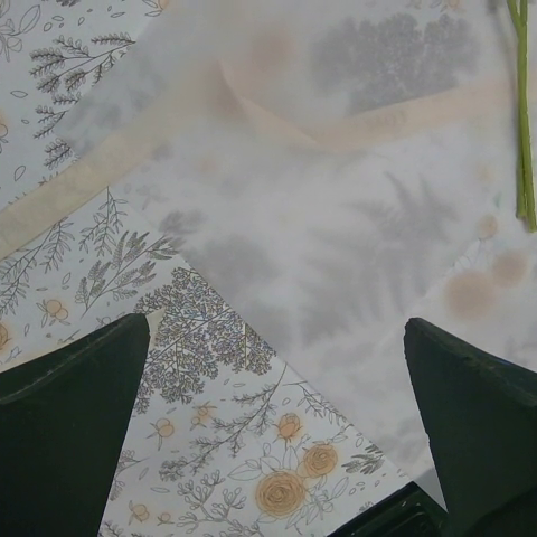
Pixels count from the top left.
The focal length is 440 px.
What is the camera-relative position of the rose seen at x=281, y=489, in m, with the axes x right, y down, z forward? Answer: [0.002, 0.171, 0.345]
